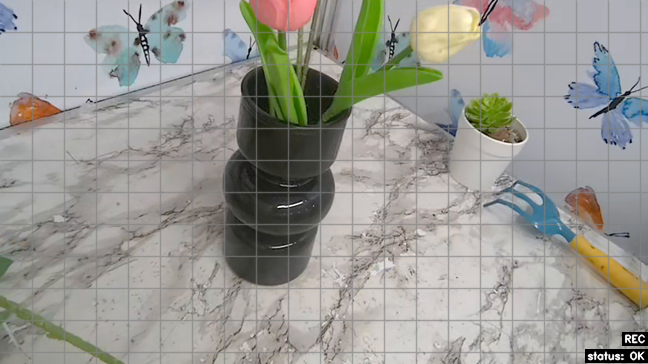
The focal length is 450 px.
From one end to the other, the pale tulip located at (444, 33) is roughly 0.042 m.
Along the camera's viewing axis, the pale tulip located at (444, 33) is 0.263 m out.
